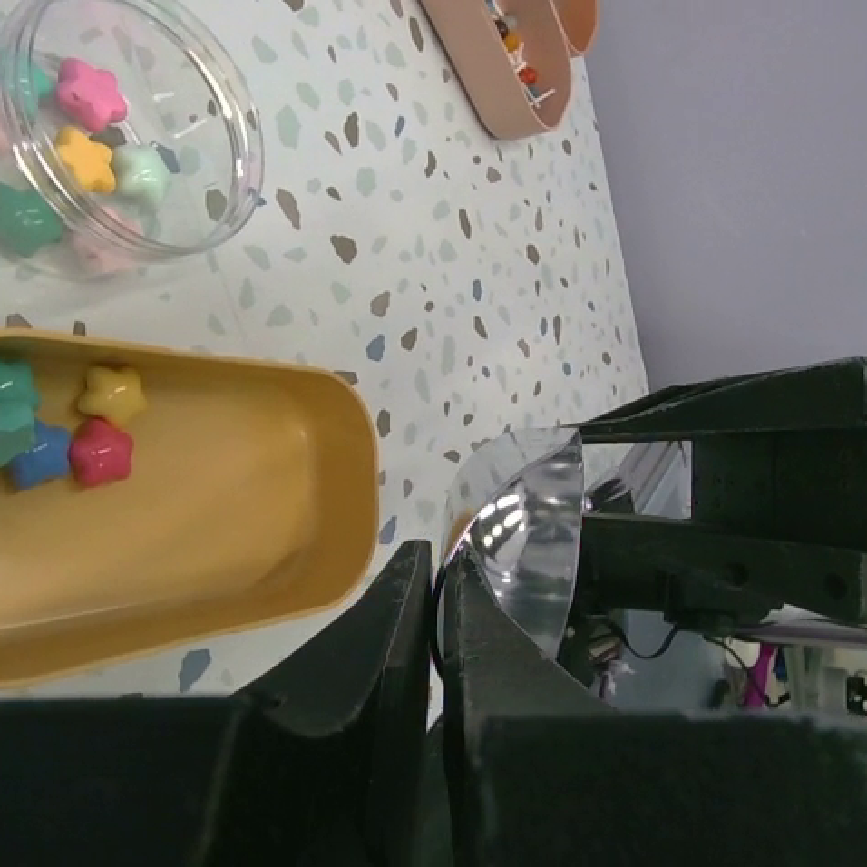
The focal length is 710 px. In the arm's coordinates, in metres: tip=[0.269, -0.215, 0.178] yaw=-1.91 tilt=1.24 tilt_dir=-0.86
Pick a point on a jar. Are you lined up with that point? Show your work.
Jar: pixel (93, 133)
Where the gripper would land if lowered vertically: (47, 540)
Offset right in the image ≈ 0.000 m
Offset up in the image ≈ 0.144 m
Image right, in the arm's axes = (cos(yaw), sin(yaw)) = (cos(-1.91), sin(-1.91)) = (-0.333, -0.943)
Image up, in the arm's axes = (-sin(yaw), cos(yaw)) = (0.943, -0.333)
Move = offset right × image right + offset up × image up = 0.000 × (-0.333, -0.943) + 0.144 × (0.943, -0.333) = (0.136, -0.048) m
Goal = tip + move = (0.269, -0.215) + (0.136, -0.048) = (0.405, -0.263) m
Length of the move = √(0.136² + (-0.048)²) = 0.144 m
Lined up (within 0.02 m)? 0.144 ≥ 0.02, so no
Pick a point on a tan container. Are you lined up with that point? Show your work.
Tan container: pixel (463, 24)
Where the gripper would land if lowered vertically: (47, 540)
Offset right in the image ≈ 0.215 m
Offset up in the image ≈ 0.321 m
Image right, in the arm's axes = (cos(yaw), sin(yaw)) = (cos(-1.91), sin(-1.91)) = (-0.333, -0.943)
Image up, in the arm's axes = (-sin(yaw), cos(yaw)) = (0.943, -0.333)
Move = offset right × image right + offset up × image up = 0.215 × (-0.333, -0.943) + 0.321 × (0.943, -0.333) = (0.231, -0.310) m
Goal = tip + move = (0.269, -0.215) + (0.231, -0.310) = (0.500, -0.525) m
Length of the move = √(0.231² + (-0.310)²) = 0.387 m
Lined up (within 0.02 m)? 0.387 ≥ 0.02, so no
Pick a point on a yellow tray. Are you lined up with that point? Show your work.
Yellow tray: pixel (238, 526)
Where the gripper would land if lowered vertically: (47, 540)
Offset right in the image ≈ 0.080 m
Offset up in the image ≈ 0.005 m
Image right, in the arm's axes = (cos(yaw), sin(yaw)) = (cos(-1.91), sin(-1.91)) = (-0.333, -0.943)
Image up, in the arm's axes = (-sin(yaw), cos(yaw)) = (0.943, -0.333)
Move = offset right × image right + offset up × image up = 0.080 × (-0.333, -0.943) + 0.005 × (0.943, -0.333) = (-0.022, -0.077) m
Goal = tip + move = (0.269, -0.215) + (-0.022, -0.077) = (0.247, -0.292) m
Length of the move = √((-0.022)² + (-0.077)²) = 0.080 m
Lined up (within 0.02 m)? 0.080 ≥ 0.02, so no
